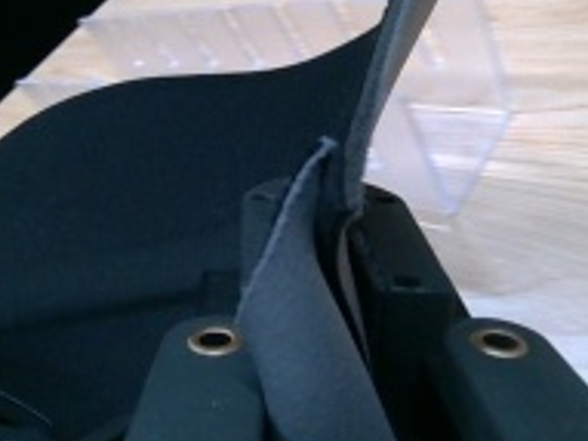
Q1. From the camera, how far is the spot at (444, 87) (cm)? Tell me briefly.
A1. 31.6 cm from the camera.

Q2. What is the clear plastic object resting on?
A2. It is resting on a pale, wood-grained surface.

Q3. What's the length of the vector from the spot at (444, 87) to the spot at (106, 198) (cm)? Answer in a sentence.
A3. I get 18.7 cm.

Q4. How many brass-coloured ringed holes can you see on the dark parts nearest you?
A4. There are two brass-coloured ringed holes.

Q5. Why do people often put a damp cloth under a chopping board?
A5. It stops the board from sliding around while they cut.

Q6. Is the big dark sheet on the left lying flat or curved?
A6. Curved

